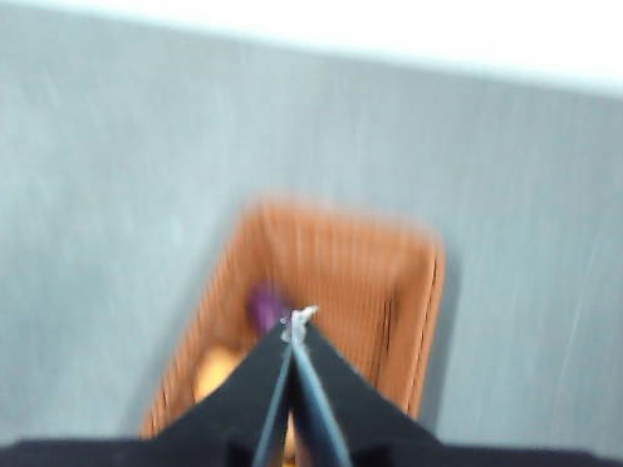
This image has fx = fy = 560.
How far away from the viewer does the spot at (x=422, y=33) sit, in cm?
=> 72.9 centimeters
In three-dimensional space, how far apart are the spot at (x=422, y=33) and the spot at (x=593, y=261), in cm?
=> 35.4 centimeters
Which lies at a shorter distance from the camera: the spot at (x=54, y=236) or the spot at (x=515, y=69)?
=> the spot at (x=54, y=236)
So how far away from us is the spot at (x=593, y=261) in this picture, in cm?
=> 57.2 centimeters
